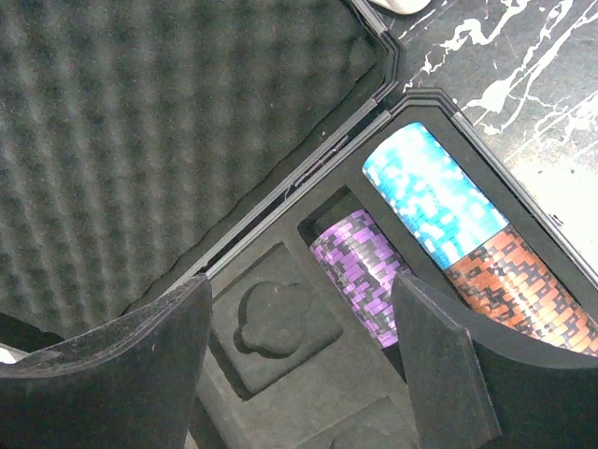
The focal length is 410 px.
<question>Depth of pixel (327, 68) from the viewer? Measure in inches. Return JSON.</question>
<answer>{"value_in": 8.7}</answer>
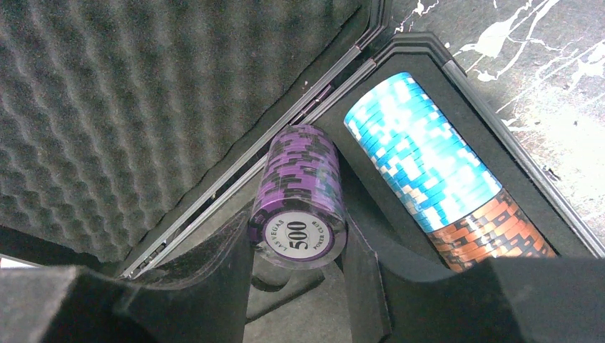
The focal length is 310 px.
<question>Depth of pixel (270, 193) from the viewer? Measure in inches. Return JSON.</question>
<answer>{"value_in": 4.9}</answer>
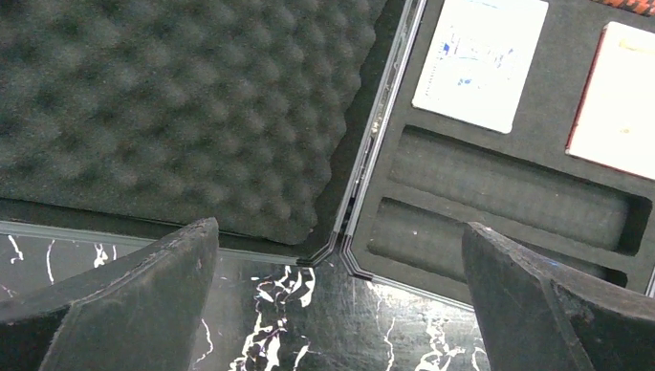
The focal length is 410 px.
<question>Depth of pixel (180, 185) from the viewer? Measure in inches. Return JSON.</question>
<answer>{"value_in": 8.9}</answer>
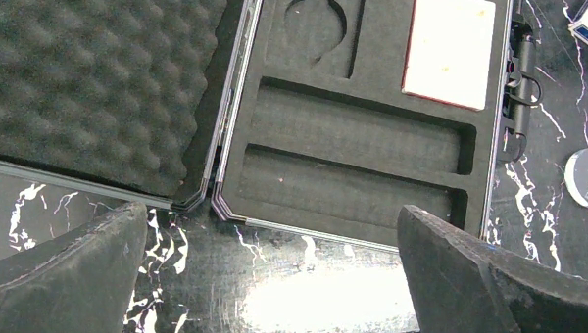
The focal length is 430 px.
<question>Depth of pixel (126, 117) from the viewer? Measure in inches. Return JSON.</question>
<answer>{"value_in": 10.3}</answer>
